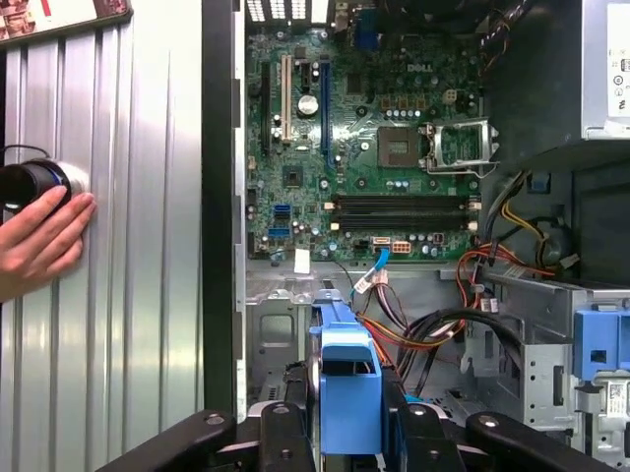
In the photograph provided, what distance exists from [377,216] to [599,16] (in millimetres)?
236

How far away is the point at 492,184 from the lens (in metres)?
0.429

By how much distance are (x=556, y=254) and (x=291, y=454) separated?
0.430 meters

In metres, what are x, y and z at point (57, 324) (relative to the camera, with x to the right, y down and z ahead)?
(-0.289, 0.094, 0.432)

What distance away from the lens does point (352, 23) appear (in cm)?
40.1

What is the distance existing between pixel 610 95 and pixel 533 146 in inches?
2.72

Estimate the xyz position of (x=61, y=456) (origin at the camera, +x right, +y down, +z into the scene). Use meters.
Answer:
(-0.283, 0.242, 0.430)

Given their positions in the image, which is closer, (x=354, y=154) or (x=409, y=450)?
(x=409, y=450)

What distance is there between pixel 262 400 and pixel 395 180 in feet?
0.873

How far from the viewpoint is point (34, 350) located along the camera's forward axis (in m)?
0.429

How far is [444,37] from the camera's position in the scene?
418 millimetres

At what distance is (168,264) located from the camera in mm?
432

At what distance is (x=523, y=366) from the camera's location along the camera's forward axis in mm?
274

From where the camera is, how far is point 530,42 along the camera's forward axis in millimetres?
340

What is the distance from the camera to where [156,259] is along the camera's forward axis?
0.432m

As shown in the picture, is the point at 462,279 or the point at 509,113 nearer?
the point at 509,113

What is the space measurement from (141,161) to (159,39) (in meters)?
0.138

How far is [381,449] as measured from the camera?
12.9 centimetres

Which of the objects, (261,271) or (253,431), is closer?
(253,431)

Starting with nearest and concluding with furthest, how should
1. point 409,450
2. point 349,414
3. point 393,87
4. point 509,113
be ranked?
point 409,450, point 349,414, point 509,113, point 393,87

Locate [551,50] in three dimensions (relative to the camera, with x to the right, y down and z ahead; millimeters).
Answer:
(191, -153, 310)

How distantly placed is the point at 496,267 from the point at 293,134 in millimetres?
249

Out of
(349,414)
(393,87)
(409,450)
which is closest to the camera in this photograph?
(409,450)
